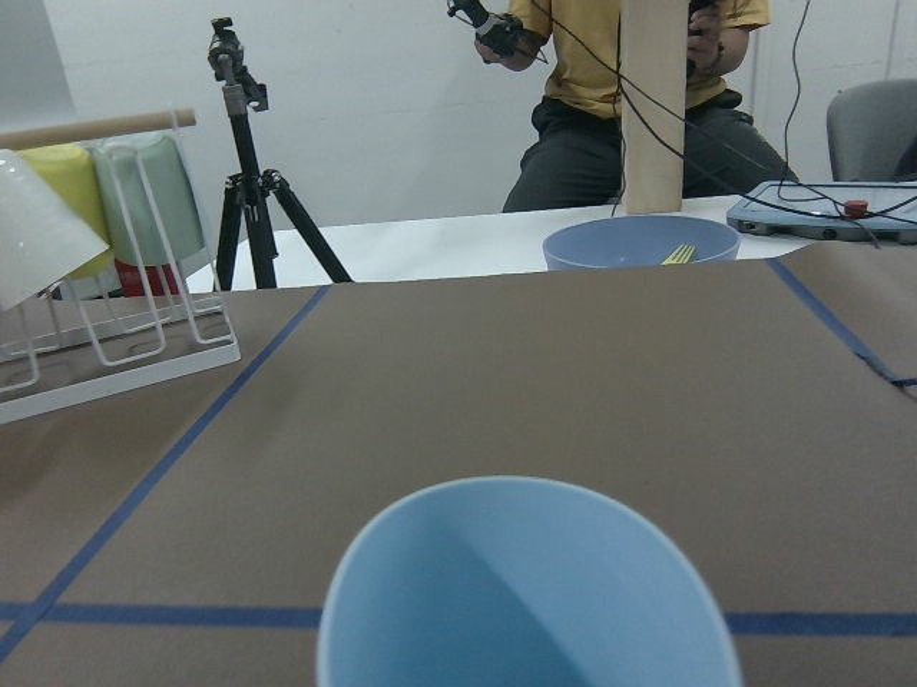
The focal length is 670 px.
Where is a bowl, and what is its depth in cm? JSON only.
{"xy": [635, 239], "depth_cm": 76.7}
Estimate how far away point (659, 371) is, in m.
0.412
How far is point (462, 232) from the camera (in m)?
1.166
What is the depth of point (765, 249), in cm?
91.0
